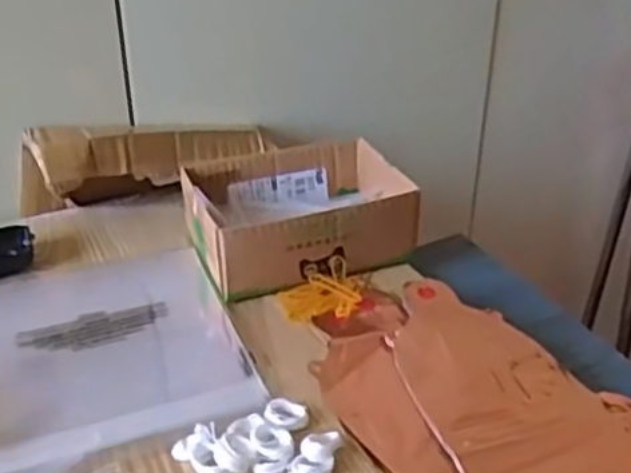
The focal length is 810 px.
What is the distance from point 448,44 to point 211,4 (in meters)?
0.324

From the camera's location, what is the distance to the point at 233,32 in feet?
2.814

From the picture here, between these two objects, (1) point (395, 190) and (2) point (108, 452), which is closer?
(2) point (108, 452)

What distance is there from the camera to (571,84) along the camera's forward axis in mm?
1238

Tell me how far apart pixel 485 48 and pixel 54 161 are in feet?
1.843

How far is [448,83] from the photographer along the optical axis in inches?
40.90

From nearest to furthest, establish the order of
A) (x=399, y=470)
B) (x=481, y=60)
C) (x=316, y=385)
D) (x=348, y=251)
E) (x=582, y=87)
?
(x=399, y=470), (x=316, y=385), (x=348, y=251), (x=481, y=60), (x=582, y=87)

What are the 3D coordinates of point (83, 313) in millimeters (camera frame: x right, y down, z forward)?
(-194, 64, 676)

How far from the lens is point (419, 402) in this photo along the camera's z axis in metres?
0.570

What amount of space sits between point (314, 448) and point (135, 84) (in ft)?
1.476

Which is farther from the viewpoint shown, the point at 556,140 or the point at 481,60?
the point at 556,140

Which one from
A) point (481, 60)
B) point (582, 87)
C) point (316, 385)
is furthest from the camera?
point (582, 87)

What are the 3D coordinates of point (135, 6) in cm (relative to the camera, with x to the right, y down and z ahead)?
(-17.5, -22.5, 78.2)

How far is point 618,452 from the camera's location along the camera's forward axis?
531 millimetres

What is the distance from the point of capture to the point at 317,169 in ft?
2.604

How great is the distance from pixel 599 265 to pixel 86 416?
96.6 centimetres

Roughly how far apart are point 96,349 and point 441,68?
596mm

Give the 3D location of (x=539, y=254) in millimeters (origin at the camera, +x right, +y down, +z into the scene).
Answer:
(363, 29, 1322)

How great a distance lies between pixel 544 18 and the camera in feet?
3.907

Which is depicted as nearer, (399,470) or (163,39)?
(399,470)

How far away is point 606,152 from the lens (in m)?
1.280

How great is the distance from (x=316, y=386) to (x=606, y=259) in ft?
2.774

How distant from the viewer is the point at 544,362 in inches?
23.31
